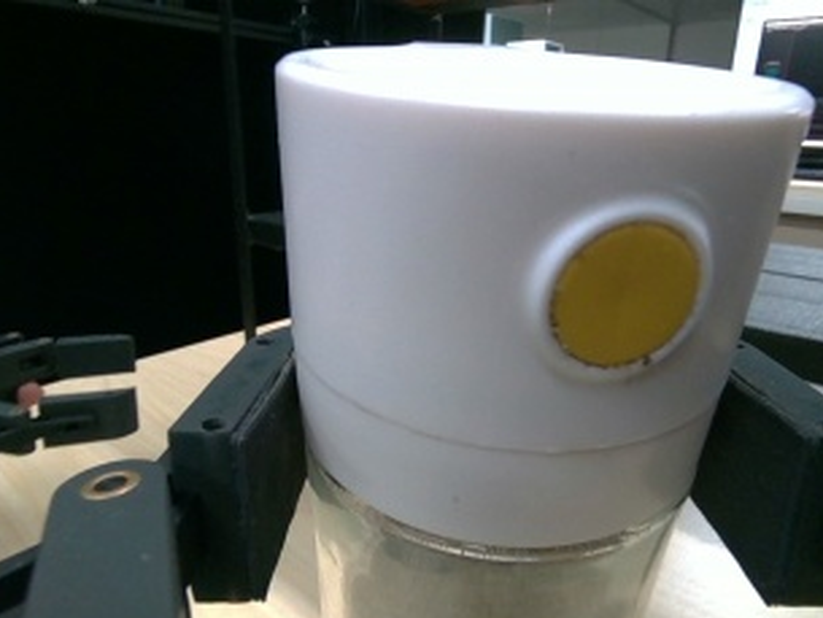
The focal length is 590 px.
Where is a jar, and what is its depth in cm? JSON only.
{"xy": [527, 352], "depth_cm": 5.9}
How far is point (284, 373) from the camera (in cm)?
8.4
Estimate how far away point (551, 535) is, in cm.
6.9
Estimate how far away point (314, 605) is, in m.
0.239
